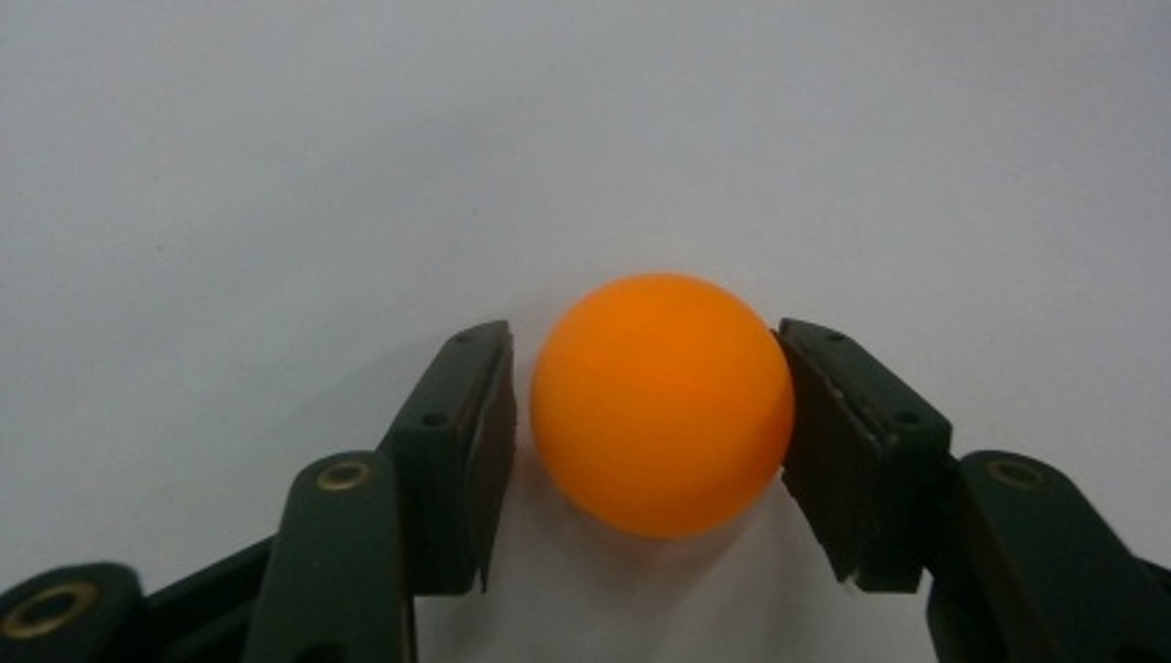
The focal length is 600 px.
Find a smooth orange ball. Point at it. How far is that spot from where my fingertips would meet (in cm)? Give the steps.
Where the fingertips would meet: at (636, 371), depth ≈ 11.4 cm
Smooth orange ball: at (661, 407), depth ≈ 7.0 cm
Forward = object depth - fingertip depth = 7.0 - 11.4 = -4.4 cm
Right of the fingertips ≈ -0.1 cm
Down from the fingertips ≈ 0.1 cm
Straight-line distance = √(forward² + right² + down²) = √((-4.4)² + (-0.1)² + 0.1²) = 4.4 cm
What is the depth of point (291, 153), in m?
0.134
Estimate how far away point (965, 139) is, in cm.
16.0
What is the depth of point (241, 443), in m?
0.105
